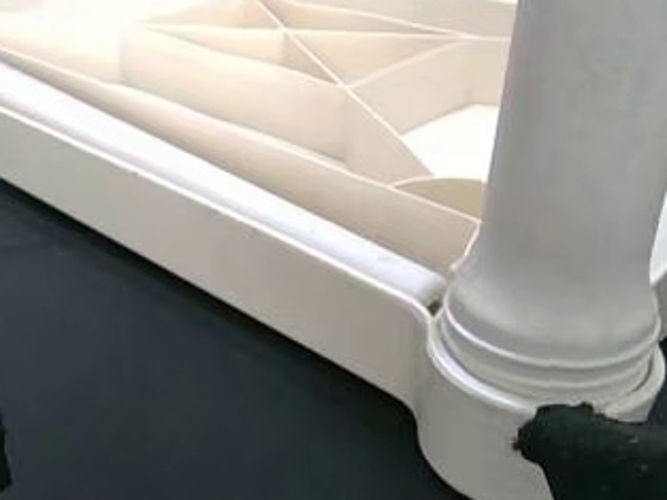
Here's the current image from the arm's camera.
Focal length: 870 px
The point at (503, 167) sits 18.4 cm from the camera.
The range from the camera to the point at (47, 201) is 34.1 cm.
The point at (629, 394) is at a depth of 19.4 cm.
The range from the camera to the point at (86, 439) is 22.6 cm.
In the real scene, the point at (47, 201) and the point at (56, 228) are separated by 1.7 cm, point to point.
